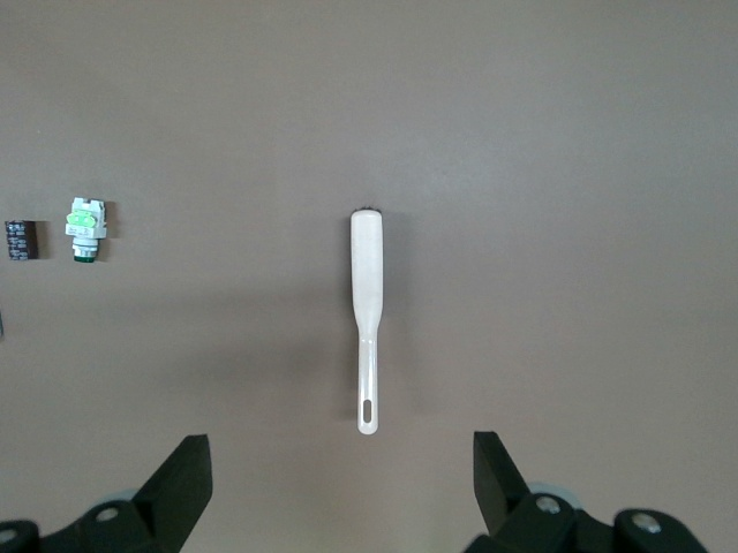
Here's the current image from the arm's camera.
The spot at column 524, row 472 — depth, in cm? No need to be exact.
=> ~64cm
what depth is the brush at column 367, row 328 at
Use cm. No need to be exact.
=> ~58cm
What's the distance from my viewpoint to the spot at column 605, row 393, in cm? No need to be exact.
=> ~63cm
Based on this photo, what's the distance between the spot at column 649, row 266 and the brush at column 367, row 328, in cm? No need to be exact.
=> ~39cm
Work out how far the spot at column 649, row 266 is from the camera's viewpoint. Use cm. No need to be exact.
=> ~60cm
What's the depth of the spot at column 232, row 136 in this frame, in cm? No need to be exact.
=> ~58cm
